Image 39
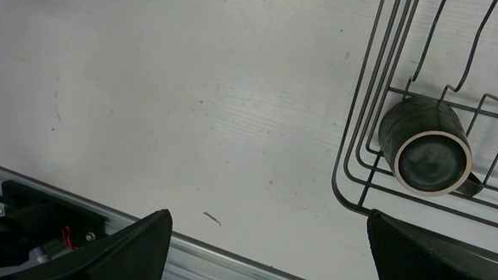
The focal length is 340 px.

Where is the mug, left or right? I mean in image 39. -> right
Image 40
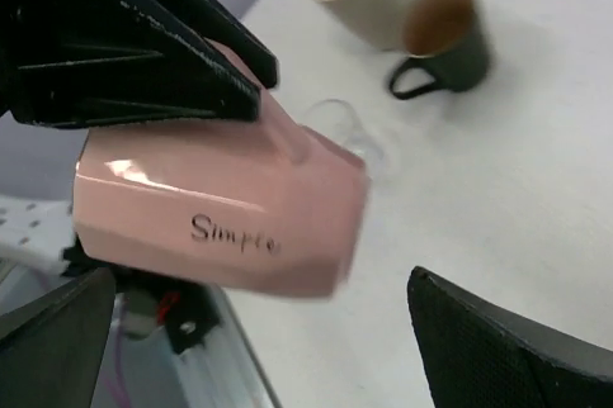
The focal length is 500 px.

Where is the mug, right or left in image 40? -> right
